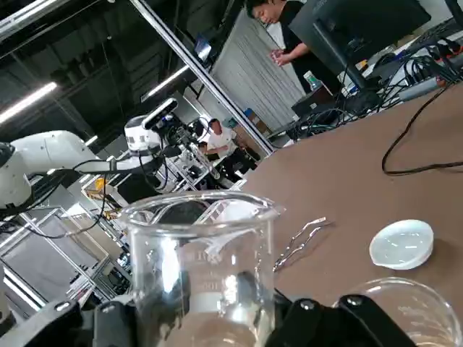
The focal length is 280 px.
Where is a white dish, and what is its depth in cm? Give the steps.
Position in the image: (402, 246)
Edges: (370, 244), (432, 244)
Span in pixels = 432 - 370 = 62 px
Real span ~ 6.3 cm
Distance from the camera = focal length * real span / span in pixels = 280 * 6.3 / 62 = 28.5 cm
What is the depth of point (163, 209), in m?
0.130
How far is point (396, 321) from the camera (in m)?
0.176
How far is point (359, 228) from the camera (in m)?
0.405
